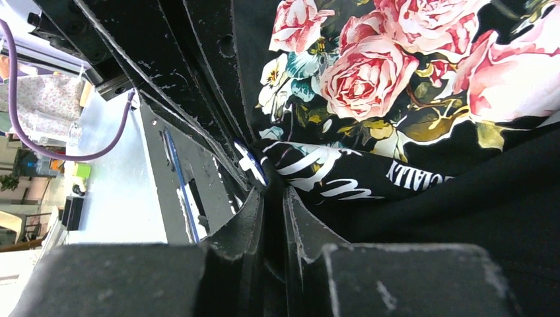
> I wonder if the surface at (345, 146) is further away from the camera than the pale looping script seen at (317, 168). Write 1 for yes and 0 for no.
1
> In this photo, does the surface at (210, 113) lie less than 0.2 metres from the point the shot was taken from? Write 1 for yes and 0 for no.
1
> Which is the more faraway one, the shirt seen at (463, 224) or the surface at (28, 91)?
surface at (28, 91)
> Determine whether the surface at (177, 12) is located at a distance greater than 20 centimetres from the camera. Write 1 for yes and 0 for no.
0
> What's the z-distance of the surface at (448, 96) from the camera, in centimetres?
14.1
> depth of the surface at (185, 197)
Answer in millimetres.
312
